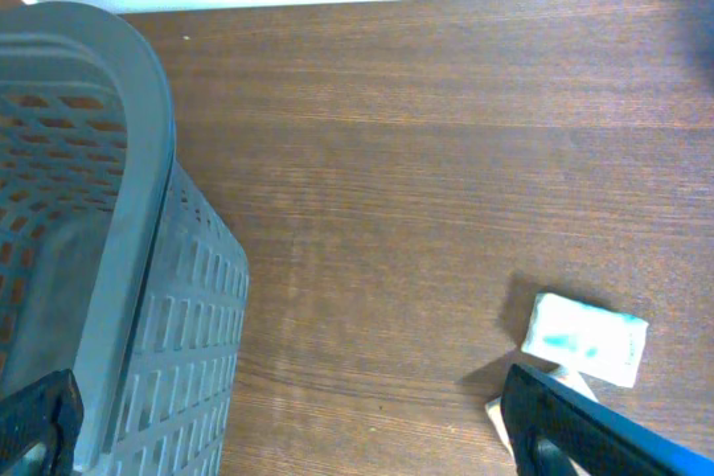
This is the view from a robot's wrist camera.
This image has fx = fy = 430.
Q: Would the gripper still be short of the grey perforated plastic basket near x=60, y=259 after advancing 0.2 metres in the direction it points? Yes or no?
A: yes
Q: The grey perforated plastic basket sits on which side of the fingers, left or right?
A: left
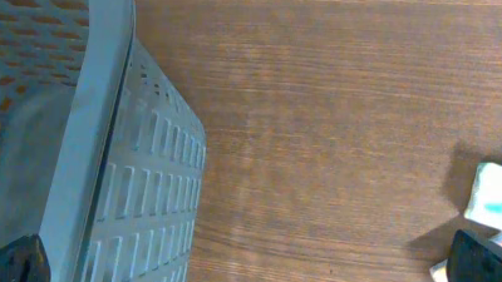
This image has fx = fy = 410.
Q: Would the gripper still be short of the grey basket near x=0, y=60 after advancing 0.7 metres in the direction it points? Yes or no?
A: no
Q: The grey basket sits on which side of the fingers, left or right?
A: left
